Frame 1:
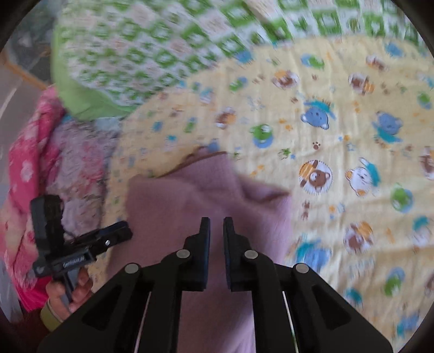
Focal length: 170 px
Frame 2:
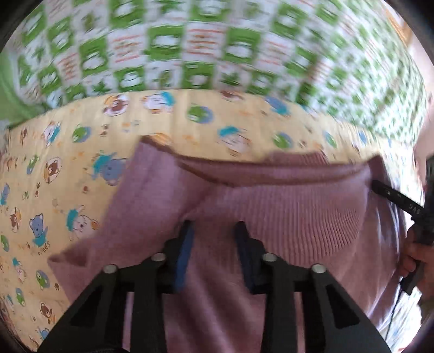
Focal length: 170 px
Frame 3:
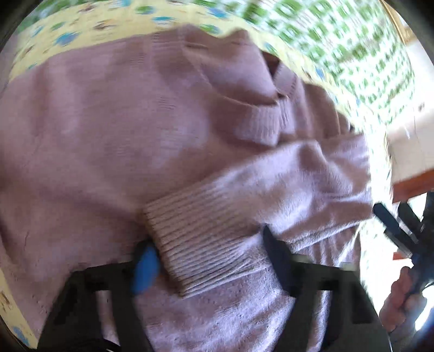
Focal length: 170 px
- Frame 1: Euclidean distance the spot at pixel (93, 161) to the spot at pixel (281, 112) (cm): 54.4
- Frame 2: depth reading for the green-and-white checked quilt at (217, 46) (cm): 12.0
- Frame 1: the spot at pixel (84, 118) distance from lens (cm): 43.7
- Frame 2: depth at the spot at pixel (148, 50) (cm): 11.1
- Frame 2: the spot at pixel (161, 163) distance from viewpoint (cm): 13.4
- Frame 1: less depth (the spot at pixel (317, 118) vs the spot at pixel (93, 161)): spot at pixel (317, 118)
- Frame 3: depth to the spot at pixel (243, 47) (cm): 13.7
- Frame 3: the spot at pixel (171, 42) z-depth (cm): 11.3
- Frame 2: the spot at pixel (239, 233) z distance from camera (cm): 11.3
